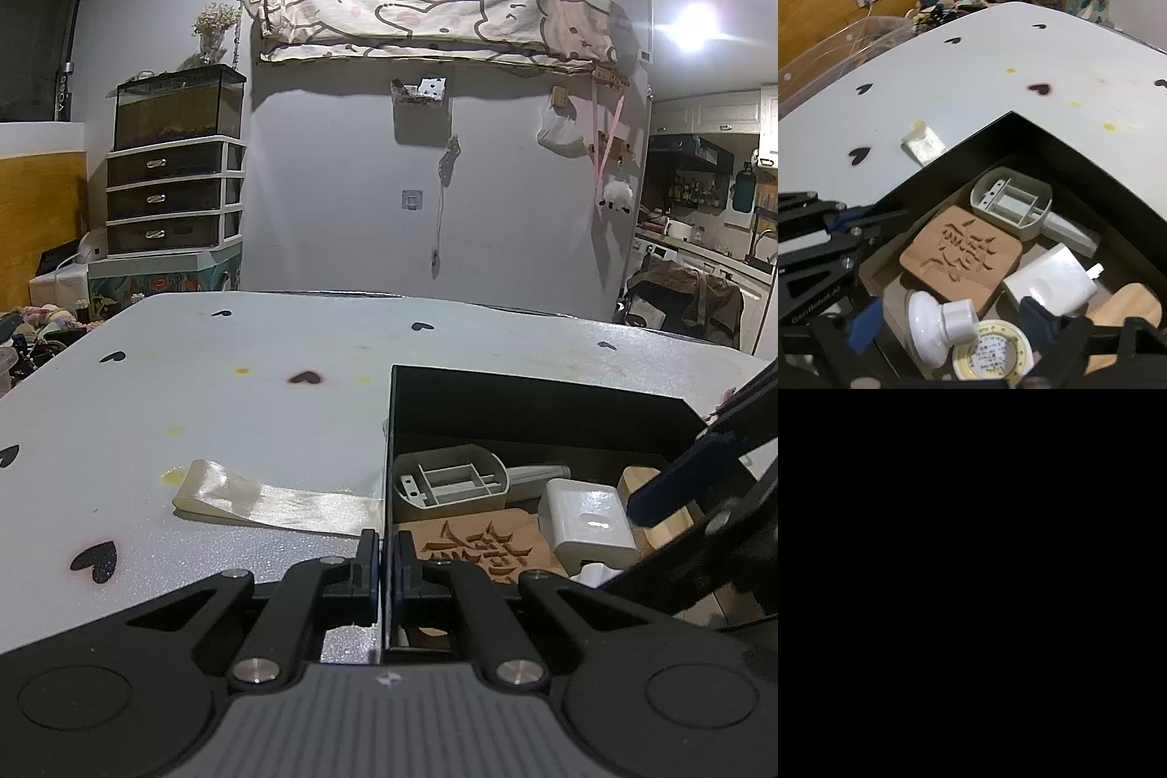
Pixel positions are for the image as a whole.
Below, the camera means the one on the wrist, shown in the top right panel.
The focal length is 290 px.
Give the depth of the white knob located at (934, 322) relative to the camera. (in cm) No need to be exact.
16 cm
How much distance separates the camera from the tape roll located at (992, 351), in cm? No need to be exact.
17 cm
Which is nearer to the camera, would you say: the point at (895, 136) or the carved wooden block located at (963, 253)?
the carved wooden block located at (963, 253)
